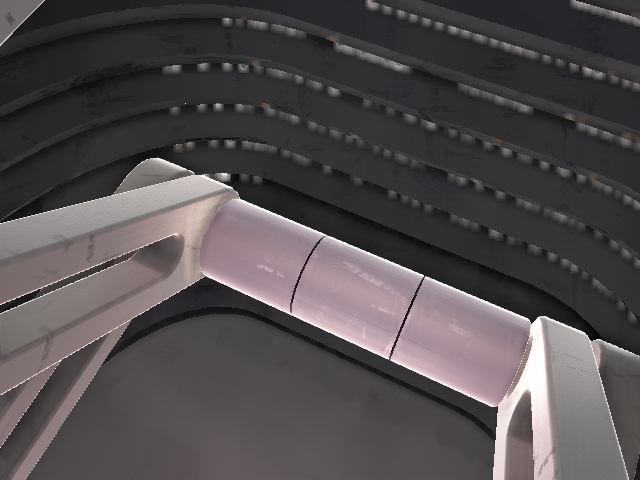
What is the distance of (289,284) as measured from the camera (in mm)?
266

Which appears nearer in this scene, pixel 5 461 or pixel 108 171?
pixel 5 461

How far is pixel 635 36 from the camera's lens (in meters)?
0.223

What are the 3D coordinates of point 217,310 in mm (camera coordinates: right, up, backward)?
(-78, -54, -431)

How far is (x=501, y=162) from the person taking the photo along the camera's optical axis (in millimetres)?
278

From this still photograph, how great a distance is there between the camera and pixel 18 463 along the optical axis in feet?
0.848

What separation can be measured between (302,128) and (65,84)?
123 millimetres

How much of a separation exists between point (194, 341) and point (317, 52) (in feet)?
0.744

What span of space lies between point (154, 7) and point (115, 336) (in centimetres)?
16.3

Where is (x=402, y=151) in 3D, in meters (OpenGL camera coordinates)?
(0.042, 0.045, -0.286)

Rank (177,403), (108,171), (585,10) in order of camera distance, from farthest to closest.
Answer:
1. (177,403)
2. (108,171)
3. (585,10)

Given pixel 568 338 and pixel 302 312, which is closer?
pixel 568 338

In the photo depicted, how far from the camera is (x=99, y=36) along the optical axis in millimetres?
257

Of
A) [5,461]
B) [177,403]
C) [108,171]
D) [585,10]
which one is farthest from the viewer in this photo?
[177,403]

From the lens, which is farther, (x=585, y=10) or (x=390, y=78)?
(x=390, y=78)

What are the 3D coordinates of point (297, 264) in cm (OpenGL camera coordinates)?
(-1.1, -1.1, -26.5)

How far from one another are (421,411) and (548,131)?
21.8 cm

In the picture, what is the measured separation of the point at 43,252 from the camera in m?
0.178

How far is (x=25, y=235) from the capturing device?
182 millimetres

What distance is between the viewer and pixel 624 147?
25.2cm

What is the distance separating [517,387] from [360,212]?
127mm

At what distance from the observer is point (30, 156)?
260mm
